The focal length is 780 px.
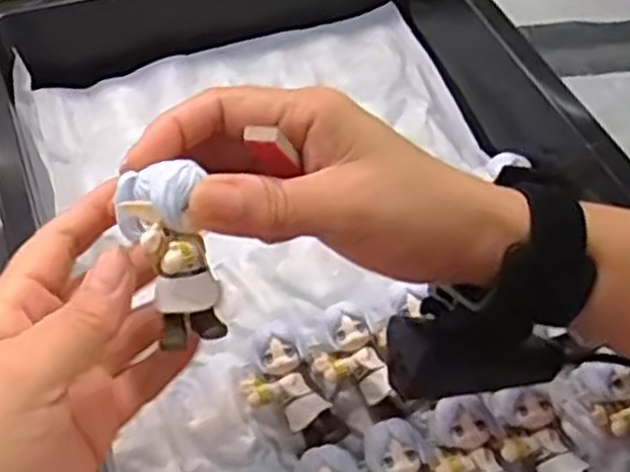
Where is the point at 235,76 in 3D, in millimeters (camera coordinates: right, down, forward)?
(-53, -106, 505)

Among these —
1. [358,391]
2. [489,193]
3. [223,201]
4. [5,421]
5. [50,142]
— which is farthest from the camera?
[50,142]

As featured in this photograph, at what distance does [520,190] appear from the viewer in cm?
30.6

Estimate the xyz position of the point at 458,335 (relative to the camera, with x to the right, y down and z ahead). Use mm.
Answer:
(55, 38, 314)

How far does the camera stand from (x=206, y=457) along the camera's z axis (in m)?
0.37

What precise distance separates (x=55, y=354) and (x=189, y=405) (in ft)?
0.51

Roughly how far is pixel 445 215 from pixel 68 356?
13.5 cm

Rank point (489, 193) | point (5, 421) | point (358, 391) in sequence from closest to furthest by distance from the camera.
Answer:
point (5, 421) → point (489, 193) → point (358, 391)

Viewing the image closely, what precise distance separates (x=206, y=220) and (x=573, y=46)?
0.41m

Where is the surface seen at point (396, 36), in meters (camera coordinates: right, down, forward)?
(0.054, -0.137, 0.531)

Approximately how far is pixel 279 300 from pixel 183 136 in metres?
0.17

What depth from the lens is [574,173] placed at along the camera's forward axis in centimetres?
45.6

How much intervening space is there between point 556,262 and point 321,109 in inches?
4.05

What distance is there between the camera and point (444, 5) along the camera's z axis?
0.53 m

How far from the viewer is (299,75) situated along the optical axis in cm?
50.5

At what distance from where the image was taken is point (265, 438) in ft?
1.23

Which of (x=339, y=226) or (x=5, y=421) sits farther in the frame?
(x=339, y=226)

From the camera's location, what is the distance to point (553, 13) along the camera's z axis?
0.60 m

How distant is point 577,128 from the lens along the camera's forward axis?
0.43 metres

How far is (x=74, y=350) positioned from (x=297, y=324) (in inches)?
7.57

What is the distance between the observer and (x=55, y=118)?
46.4 centimetres

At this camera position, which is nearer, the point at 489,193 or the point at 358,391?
the point at 489,193
